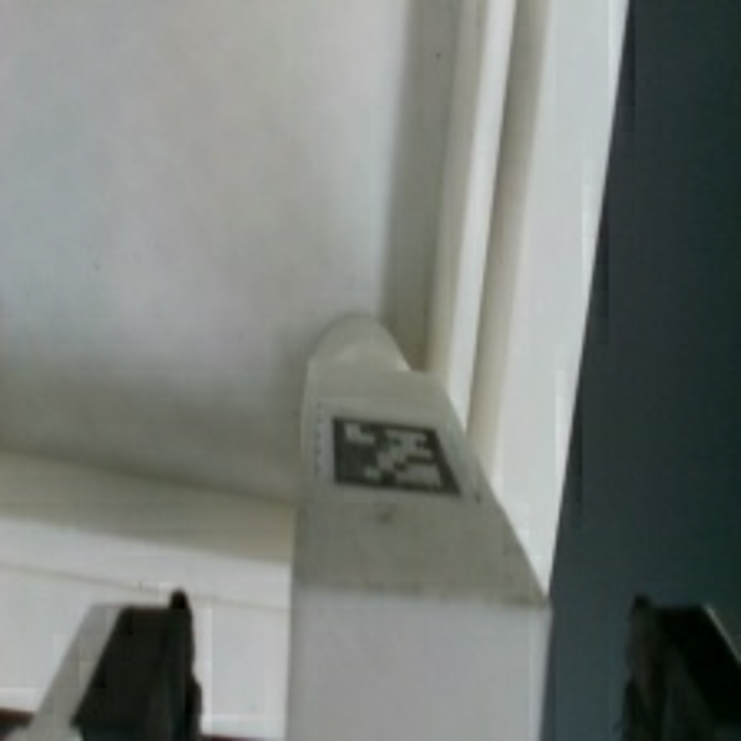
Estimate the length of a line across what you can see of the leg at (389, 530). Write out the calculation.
Actual span ~ 3.0 cm
Opposite edges: (299, 530), (511, 530)
Span in pixels = 511 - 299 = 212 px
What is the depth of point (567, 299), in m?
0.13
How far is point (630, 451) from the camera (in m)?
0.17
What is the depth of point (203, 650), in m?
0.13
